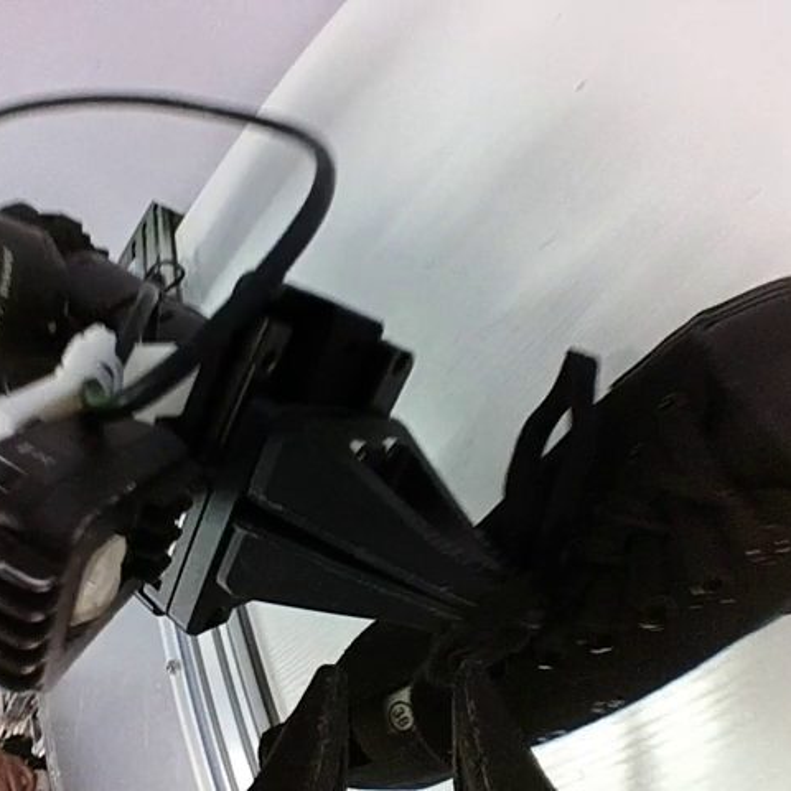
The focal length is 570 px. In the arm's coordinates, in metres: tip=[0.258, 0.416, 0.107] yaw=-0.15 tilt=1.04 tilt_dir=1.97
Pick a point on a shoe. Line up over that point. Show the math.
Shoe: pixel (701, 501)
Going straight down, the gripper lands at: (564, 650)
Offset right in the image ≈ 0.040 m
Offset up in the image ≈ 0.034 m
Image right, in the arm's axes = (cos(yaw), sin(yaw)) = (cos(-0.15), sin(-0.15)) = (0.989, -0.149)
Image up, in the arm's axes = (-sin(yaw), cos(yaw)) = (0.149, 0.989)
Move = offset right × image right + offset up × image up = 0.040 × (0.989, -0.149) + 0.034 × (0.149, 0.989) = (0.045, 0.028) m
Target = tip + move = (0.258, 0.416) + (0.045, 0.028) = (0.303, 0.444) m
Distance to move = √(0.045² + 0.028²) = 0.053 m
Lined up before moving (within 0.02 m)? 0.053 ≥ 0.02, so no
